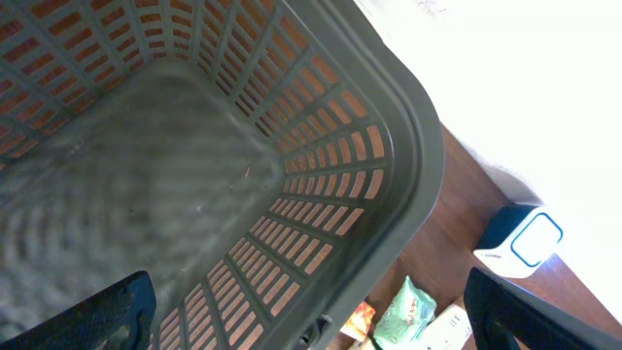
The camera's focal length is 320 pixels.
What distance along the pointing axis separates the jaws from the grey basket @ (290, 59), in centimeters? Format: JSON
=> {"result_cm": 20.8}
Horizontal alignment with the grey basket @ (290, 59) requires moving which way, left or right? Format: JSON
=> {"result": "left"}
